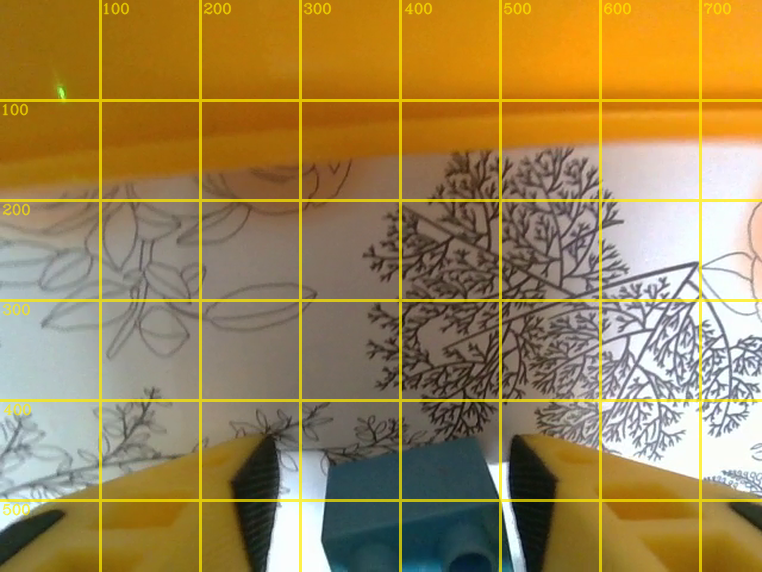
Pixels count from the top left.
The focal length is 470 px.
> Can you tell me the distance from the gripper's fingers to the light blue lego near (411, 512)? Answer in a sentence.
I'd put it at 1.3 centimeters.
